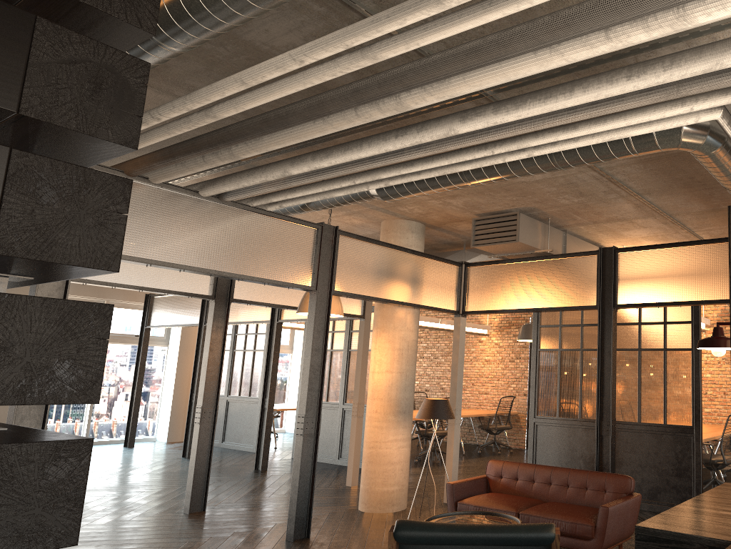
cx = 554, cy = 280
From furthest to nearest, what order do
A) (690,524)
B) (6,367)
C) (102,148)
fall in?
(690,524), (102,148), (6,367)

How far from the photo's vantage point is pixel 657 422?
6.65m

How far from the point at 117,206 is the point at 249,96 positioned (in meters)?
1.37

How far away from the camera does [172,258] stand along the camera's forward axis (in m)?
4.33

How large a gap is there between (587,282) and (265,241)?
3.05m

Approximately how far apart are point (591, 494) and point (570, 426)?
7.18 feet

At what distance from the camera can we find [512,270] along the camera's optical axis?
22.1 feet

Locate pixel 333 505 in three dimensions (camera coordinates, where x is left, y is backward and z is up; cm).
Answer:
(237, -640, -242)

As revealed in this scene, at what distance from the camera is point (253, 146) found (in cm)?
355

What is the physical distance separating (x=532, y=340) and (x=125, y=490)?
5036mm

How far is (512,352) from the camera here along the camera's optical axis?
12.4m

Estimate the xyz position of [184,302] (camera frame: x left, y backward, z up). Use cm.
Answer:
(643, -1035, -37)

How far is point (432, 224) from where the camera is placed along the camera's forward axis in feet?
22.2

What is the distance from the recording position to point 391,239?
258 inches

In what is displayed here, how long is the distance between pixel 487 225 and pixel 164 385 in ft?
30.5

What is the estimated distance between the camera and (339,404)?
937 centimetres

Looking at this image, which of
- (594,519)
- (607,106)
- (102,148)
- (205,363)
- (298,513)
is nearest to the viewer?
(102,148)

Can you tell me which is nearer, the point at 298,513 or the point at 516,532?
the point at 516,532

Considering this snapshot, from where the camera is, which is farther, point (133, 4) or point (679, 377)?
point (679, 377)

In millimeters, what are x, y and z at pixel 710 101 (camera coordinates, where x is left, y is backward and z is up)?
(-749, -2847, 855)

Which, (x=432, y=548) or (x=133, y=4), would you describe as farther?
(x=432, y=548)

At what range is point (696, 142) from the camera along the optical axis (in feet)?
11.3

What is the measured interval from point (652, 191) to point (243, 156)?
3291 millimetres
